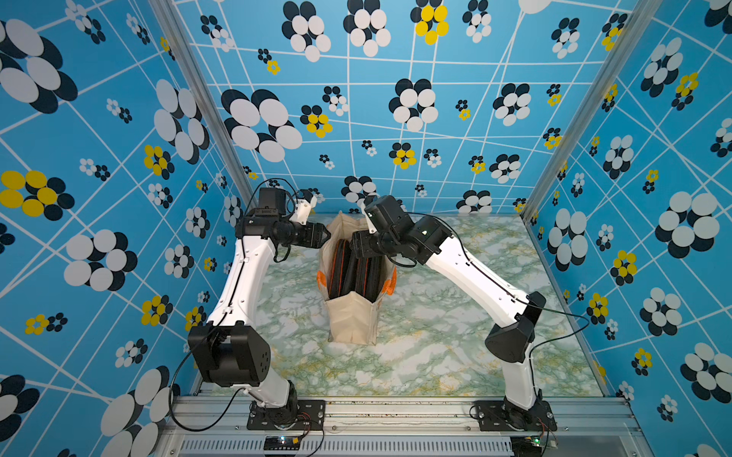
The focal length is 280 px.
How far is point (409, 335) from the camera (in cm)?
89.6
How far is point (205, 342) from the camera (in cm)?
41.8
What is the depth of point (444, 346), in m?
0.875
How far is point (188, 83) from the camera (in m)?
0.814
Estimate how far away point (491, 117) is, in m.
0.936
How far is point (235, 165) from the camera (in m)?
1.039
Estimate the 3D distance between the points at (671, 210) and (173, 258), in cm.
125.3
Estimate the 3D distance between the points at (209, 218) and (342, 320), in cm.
55.2
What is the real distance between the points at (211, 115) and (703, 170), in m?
1.271
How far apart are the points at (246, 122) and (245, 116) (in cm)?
2.0
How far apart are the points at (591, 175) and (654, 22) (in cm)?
39.2
